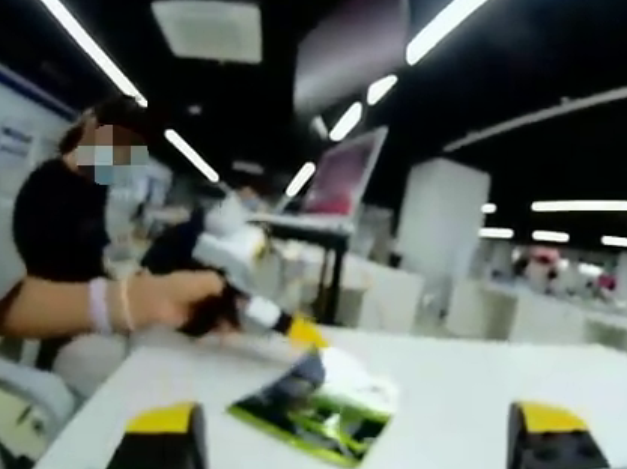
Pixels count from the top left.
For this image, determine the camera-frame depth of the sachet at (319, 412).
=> 0.25 m.
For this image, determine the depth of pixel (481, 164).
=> 4.58 m.
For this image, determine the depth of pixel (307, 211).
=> 0.96 m.
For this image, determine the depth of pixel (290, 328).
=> 0.34 m.
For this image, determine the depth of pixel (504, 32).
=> 1.90 m.
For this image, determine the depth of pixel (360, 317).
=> 2.00 m.
